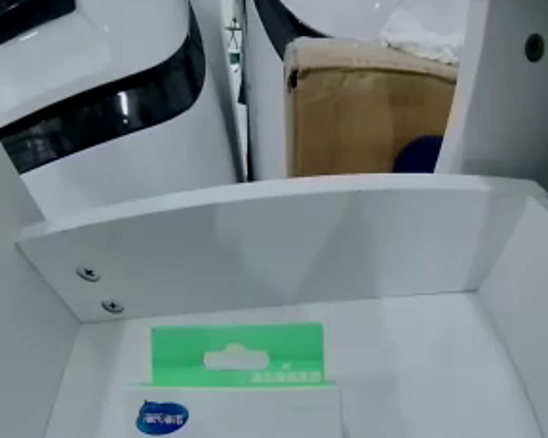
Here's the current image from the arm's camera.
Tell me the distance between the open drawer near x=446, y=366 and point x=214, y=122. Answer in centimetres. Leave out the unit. 58.9
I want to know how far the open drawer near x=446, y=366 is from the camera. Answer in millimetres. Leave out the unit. 130
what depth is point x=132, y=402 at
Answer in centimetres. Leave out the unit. 6.4
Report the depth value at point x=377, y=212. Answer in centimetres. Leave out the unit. 13.5
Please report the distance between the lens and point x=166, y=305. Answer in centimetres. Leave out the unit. 15.6
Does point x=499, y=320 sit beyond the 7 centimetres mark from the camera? yes
